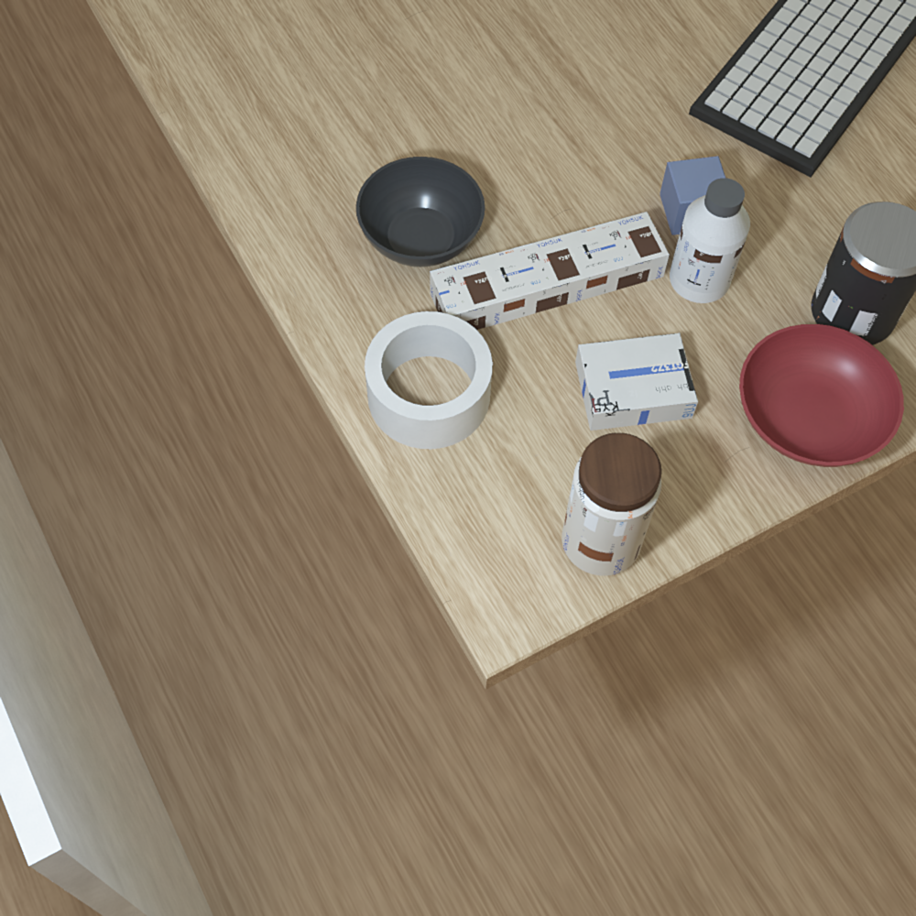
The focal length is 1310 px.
The surface at (620, 643) is at a depth of one hundred seventy-four centimetres.
As for the jar at (611, 503) and the bowl at (821, 395), the farther away is the bowl.
Looking through the camera, the box at (550, 272) is about one hundred eleven centimetres away.
In this image, the depth of the keyboard at (806, 75) is roughly one hundred twenty-four centimetres.
Taking depth into account, the keyboard at (806, 75) and the bowl at (821, 395) are thirty-four centimetres apart.
Judging by eye, the surface at (600, 243) is one hundred twelve centimetres from the camera.
